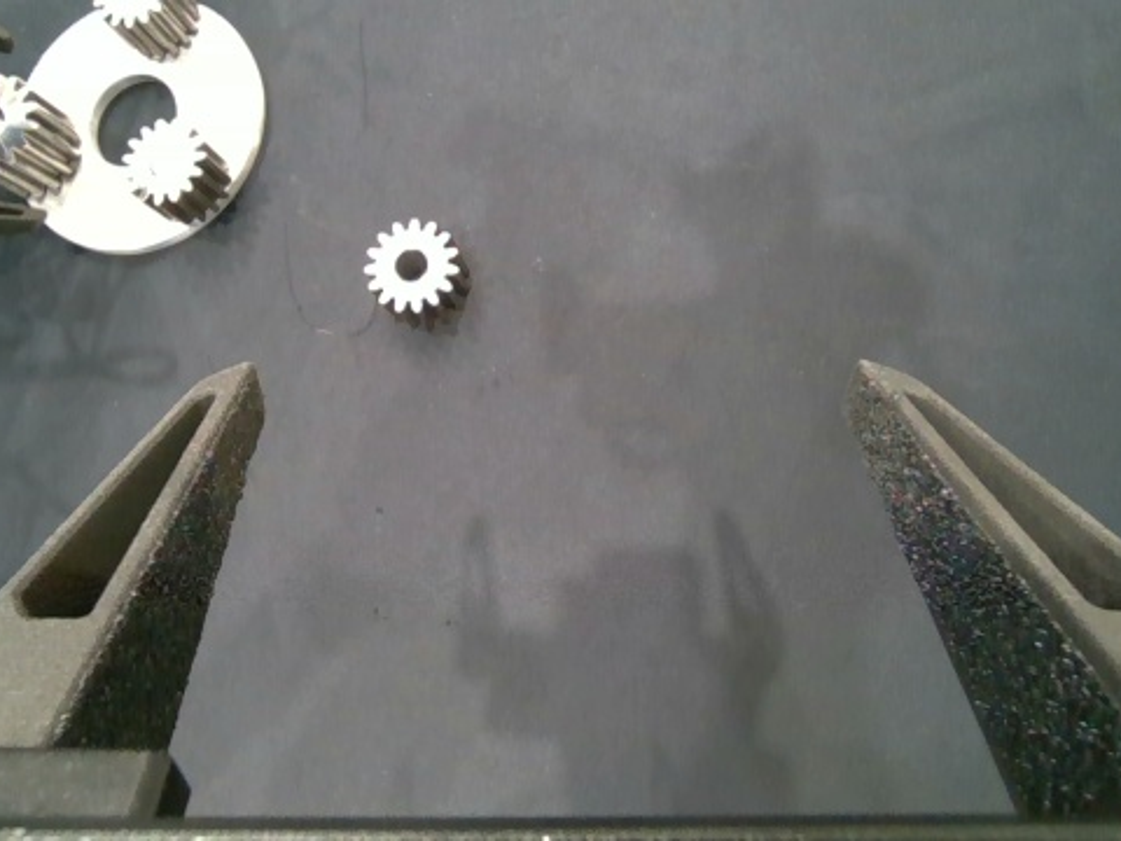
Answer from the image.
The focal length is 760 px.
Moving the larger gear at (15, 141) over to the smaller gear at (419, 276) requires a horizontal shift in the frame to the right.
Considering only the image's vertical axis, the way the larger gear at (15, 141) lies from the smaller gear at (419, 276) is up.
